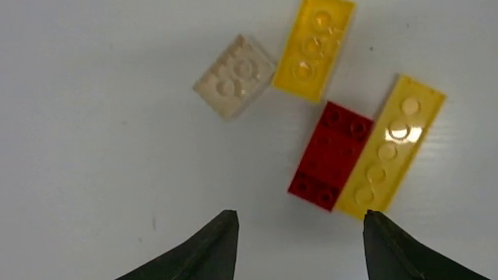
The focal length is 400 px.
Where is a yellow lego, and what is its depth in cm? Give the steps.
Pixel: (305, 66)
Opposite edges: (290, 36), (336, 53)
Span in the image = sqrt((336 - 290)^2 + (53 - 36)^2) = 49 px
Actual span: about 3.0 cm
Depth = focal length * actual span / span in the image = 400 * 3.0 / 49 = 24.5 cm
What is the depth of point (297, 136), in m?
0.267
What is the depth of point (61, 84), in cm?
27.8
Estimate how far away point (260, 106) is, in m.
0.266
